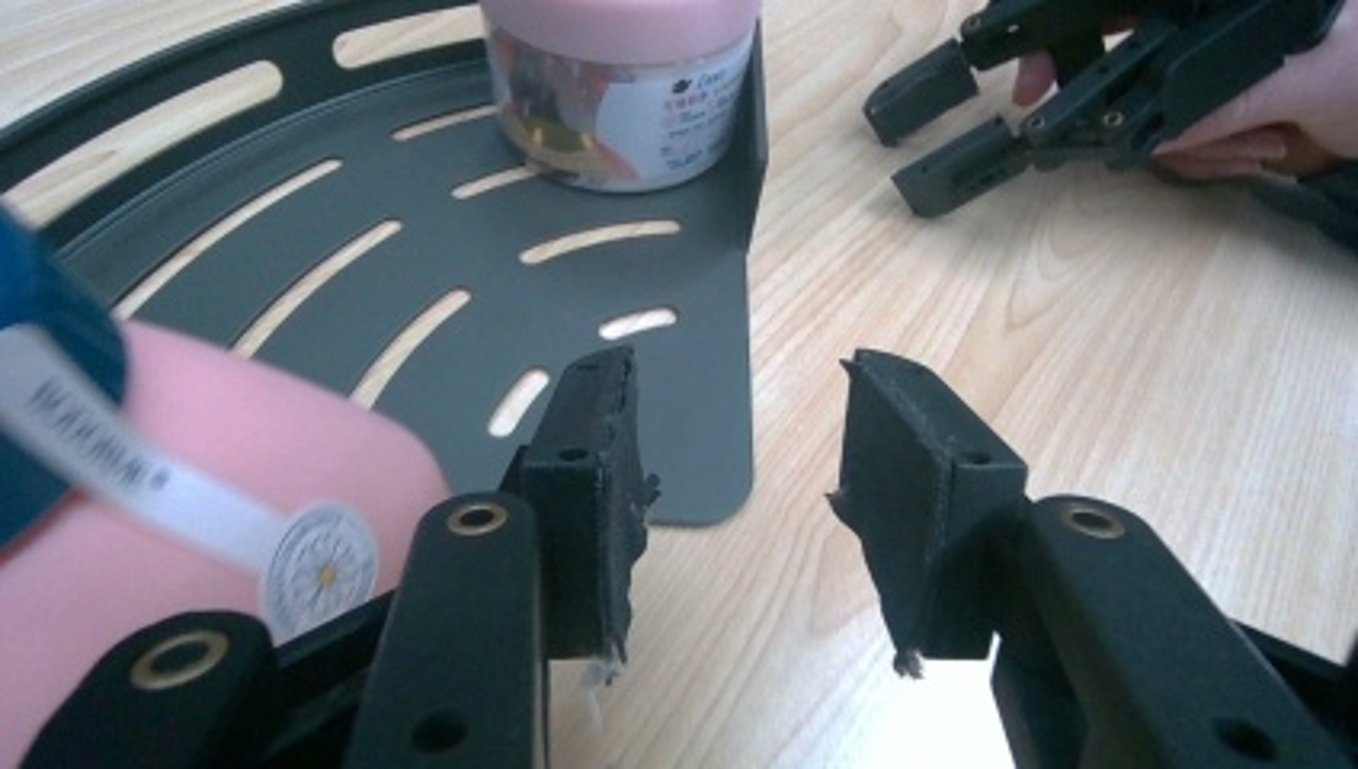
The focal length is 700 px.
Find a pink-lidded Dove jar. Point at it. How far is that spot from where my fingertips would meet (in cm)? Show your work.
Where the fingertips would meet: at (738, 431), depth ≈ 11.4 cm
Pink-lidded Dove jar: at (616, 72), depth ≈ 20.9 cm
Forward = object depth − fingertip depth = 20.9 − 11.4 = 9.5 cm
Right of the fingertips ≈ -2.9 cm
Down from the fingertips ≈ -10.2 cm
Distance = √(forward² + right² + down²) = √(9.5² + (-2.9)² + (-10.2)²) = 14.2 cm
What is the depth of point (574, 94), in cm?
21.7
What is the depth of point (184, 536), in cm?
7.2
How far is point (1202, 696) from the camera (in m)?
0.049
